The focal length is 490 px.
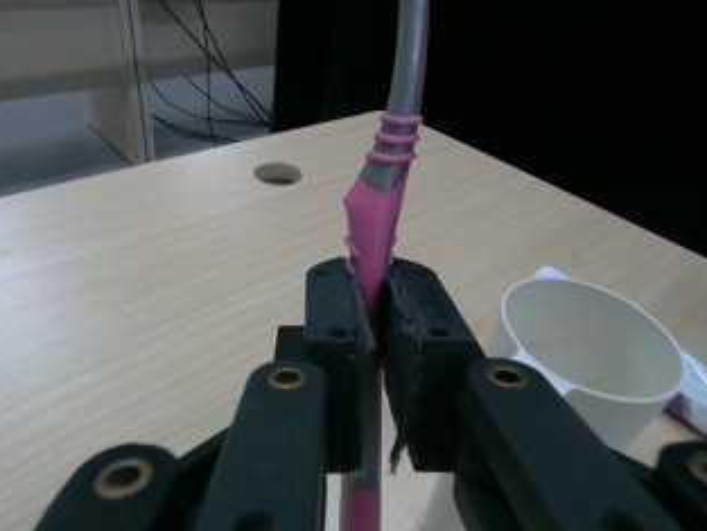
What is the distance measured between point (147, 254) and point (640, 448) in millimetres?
354

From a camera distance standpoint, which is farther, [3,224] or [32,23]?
[32,23]

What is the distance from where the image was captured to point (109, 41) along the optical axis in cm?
139.5

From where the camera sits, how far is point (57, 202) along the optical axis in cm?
40.7

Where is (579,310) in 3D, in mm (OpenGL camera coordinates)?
(112, -23, -250)

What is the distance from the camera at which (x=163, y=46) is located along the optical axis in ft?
4.93

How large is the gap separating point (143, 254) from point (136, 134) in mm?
1437

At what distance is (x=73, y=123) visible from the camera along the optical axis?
194.7 cm

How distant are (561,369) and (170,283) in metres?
0.26

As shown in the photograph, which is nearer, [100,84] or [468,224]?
[468,224]

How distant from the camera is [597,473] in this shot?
5.3 cm

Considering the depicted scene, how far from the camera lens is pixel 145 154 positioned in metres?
1.66

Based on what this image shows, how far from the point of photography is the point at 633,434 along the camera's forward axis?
206 millimetres

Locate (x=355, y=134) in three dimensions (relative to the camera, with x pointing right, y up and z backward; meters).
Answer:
(0.002, 0.164, -0.614)

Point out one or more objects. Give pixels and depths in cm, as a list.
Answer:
- toothbrush (382,206): 9.2 cm

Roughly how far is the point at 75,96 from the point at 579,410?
2375mm

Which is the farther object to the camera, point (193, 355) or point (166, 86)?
point (166, 86)

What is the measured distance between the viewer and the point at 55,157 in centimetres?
172.6
